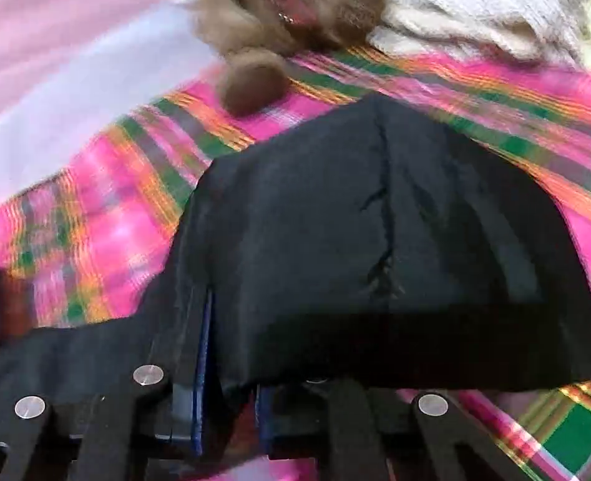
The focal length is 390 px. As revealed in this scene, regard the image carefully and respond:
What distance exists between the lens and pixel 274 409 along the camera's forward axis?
0.075 meters

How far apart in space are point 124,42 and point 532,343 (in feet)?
2.458

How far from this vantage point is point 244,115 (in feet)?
1.795

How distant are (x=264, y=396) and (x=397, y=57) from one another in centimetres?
58.7

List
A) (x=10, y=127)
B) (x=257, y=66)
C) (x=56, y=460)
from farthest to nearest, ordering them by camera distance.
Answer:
(x=10, y=127) → (x=257, y=66) → (x=56, y=460)

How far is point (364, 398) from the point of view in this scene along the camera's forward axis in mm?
74

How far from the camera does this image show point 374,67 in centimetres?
54.3

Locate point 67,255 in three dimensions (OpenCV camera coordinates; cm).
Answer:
(-31.7, 2.8, 47.2)

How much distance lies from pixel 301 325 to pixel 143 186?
49.9cm

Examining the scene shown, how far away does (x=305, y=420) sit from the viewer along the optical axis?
0.239ft

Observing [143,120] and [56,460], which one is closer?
[56,460]

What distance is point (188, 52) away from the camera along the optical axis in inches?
26.72

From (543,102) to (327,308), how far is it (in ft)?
1.409

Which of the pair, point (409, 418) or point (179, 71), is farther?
point (179, 71)

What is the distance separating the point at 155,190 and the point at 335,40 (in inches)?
14.60

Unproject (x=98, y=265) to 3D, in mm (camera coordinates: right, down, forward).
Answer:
(-242, 36, 434)

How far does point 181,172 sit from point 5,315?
1.024 feet

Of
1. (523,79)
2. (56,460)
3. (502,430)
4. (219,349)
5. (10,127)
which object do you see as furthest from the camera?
(10,127)

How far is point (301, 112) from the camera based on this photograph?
520 mm

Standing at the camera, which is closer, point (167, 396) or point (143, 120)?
point (167, 396)

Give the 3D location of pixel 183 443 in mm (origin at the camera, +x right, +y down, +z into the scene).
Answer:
(-20, 40, 65)

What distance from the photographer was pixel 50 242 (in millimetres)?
506

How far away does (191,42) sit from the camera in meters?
0.670
